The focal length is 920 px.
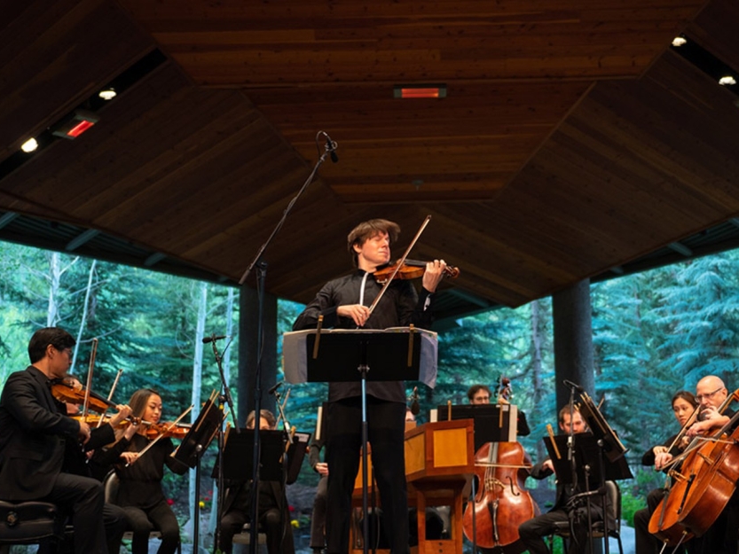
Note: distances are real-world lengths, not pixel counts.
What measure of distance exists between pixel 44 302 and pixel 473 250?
17406mm

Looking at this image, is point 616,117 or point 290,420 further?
point 290,420

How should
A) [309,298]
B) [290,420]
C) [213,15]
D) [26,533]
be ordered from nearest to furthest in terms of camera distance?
[26,533] < [213,15] < [309,298] < [290,420]

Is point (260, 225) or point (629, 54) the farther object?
point (260, 225)

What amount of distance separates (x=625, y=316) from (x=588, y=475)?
19743mm

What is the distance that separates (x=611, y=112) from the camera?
26.6 feet

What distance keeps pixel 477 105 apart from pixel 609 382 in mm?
17683

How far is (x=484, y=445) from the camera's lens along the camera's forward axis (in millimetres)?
8019

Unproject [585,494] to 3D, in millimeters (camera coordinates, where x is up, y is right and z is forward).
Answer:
(-1530, 1517, 6399)

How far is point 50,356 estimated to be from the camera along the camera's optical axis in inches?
228

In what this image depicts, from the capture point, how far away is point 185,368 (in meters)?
24.5

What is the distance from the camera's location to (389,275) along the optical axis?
15.8ft

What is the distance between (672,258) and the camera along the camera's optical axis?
460 inches

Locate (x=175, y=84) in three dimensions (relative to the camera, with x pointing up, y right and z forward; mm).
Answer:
(1609, -1620, 7739)

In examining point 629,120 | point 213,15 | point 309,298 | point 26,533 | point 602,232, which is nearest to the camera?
point 26,533

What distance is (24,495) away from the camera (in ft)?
17.7

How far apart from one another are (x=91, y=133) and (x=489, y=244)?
4.79 meters

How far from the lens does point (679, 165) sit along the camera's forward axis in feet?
27.9

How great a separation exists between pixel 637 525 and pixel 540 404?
1797cm

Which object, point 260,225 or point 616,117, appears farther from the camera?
point 260,225

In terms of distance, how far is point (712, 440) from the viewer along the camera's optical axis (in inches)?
221

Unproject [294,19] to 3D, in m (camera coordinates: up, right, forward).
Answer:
(1.78, -0.52, 6.38)

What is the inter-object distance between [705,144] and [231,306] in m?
18.3
